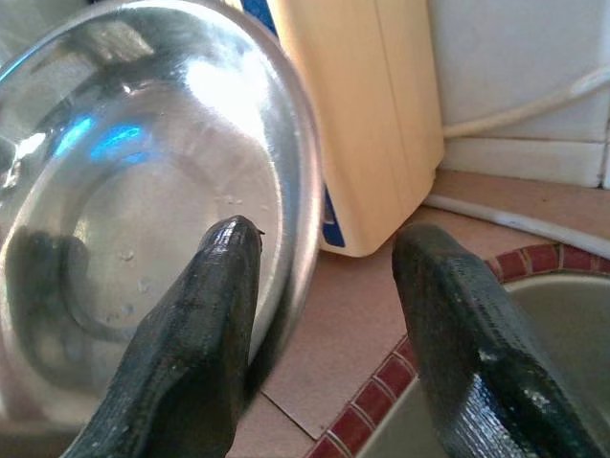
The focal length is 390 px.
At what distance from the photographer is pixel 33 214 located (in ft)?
0.563

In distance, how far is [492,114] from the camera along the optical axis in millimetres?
311

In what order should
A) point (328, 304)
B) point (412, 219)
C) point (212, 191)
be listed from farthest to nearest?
point (412, 219) → point (328, 304) → point (212, 191)

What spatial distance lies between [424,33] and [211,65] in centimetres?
21.2

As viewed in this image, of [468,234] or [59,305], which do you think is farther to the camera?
[468,234]

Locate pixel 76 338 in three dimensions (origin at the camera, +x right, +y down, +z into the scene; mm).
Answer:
(-92, 44, 150)

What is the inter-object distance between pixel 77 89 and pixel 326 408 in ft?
0.673

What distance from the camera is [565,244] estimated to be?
9.82 inches

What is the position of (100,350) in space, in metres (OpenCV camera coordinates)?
(-0.079, 0.047, 0.146)

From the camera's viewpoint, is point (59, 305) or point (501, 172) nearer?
point (59, 305)

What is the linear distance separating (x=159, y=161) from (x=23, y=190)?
70 mm

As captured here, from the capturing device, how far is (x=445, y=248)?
78 millimetres

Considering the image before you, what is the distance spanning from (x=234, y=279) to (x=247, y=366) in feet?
0.072

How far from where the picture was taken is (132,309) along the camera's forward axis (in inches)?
5.85

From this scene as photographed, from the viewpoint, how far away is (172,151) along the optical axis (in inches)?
6.32

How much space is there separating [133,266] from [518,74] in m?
0.296

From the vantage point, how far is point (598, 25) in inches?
9.27

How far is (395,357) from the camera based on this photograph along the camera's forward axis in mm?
223

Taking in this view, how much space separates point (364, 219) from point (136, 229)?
15.0cm

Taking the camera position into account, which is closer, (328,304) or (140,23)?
(140,23)

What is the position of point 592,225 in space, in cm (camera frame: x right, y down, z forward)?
(19.9, -0.2, 25.9)

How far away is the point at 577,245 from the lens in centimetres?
24.2

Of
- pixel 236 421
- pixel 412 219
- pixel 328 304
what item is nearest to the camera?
pixel 236 421
